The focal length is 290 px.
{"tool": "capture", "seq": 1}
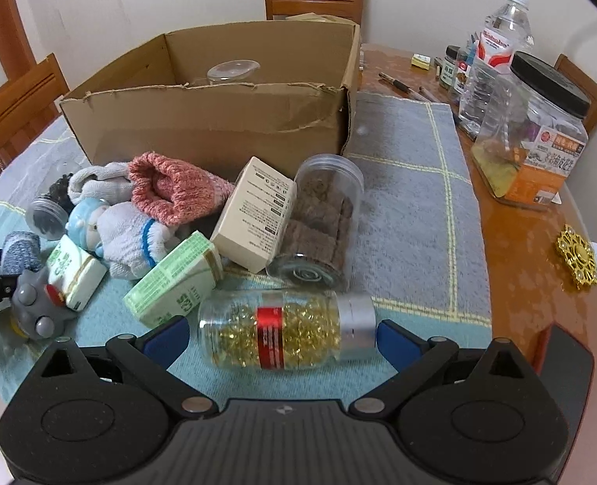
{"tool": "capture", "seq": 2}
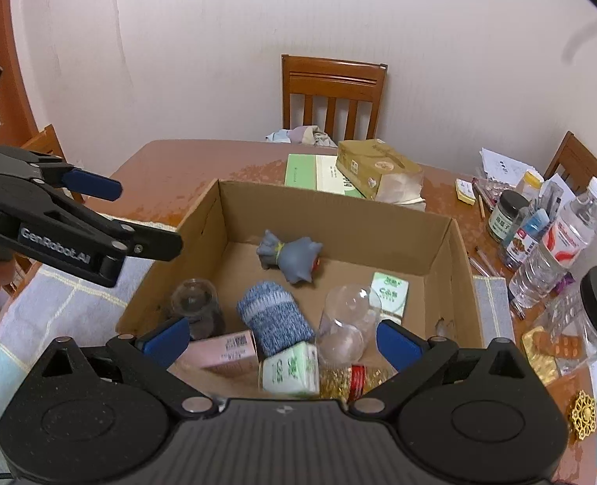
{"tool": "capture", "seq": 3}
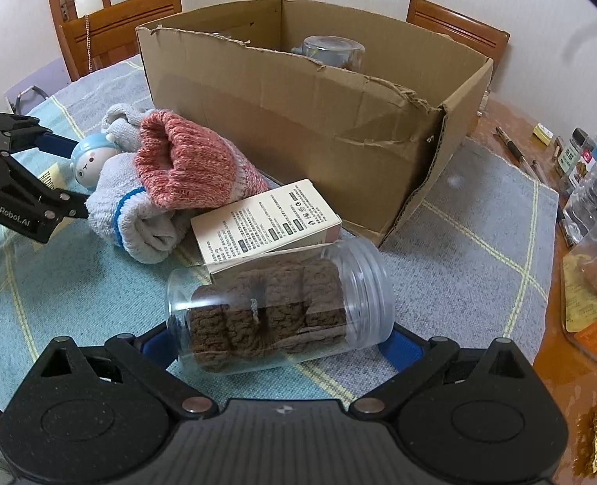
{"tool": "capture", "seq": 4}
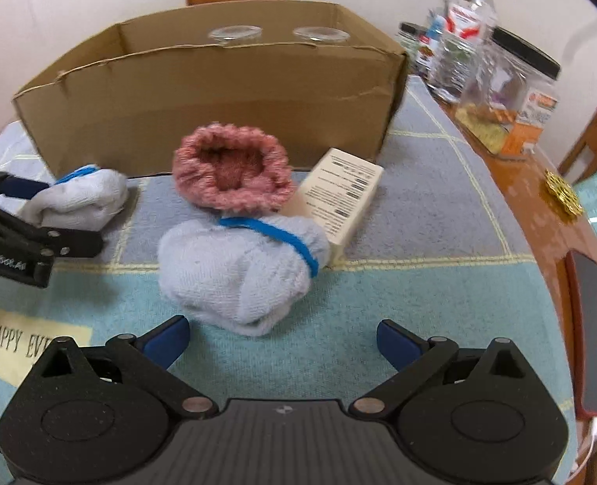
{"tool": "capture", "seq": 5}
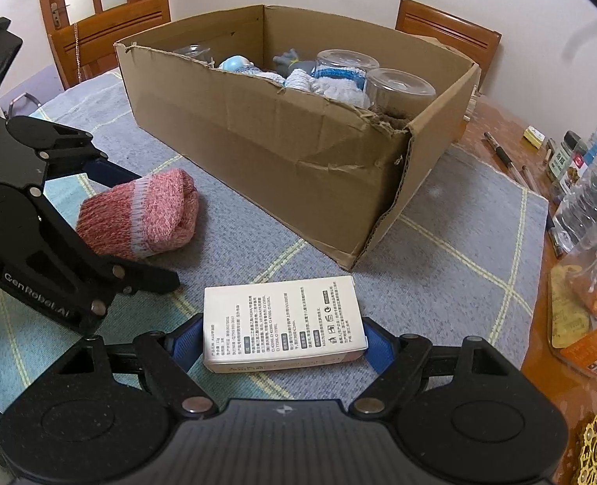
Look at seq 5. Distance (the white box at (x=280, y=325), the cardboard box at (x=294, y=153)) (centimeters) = 8.3
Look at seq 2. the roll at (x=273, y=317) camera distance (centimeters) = 28.6
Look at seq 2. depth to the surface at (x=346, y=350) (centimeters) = 23.4
